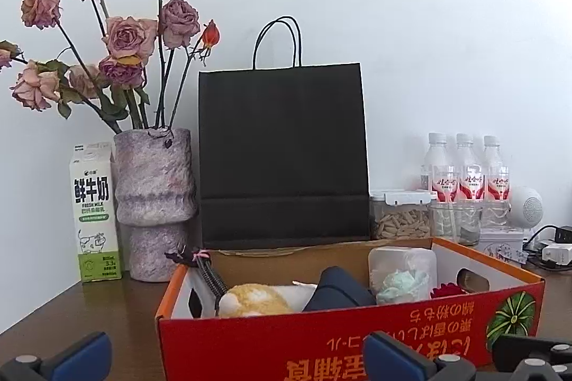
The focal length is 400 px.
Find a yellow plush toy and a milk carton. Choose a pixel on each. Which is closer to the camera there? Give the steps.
Yellow plush toy: pixel (245, 299), depth ≈ 34.6 cm
Milk carton: pixel (92, 192), depth ≈ 61.9 cm
Comparison: 34.6 < 61.9
Closer: yellow plush toy
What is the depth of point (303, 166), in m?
0.573
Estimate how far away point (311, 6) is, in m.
0.630
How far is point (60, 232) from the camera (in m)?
0.736
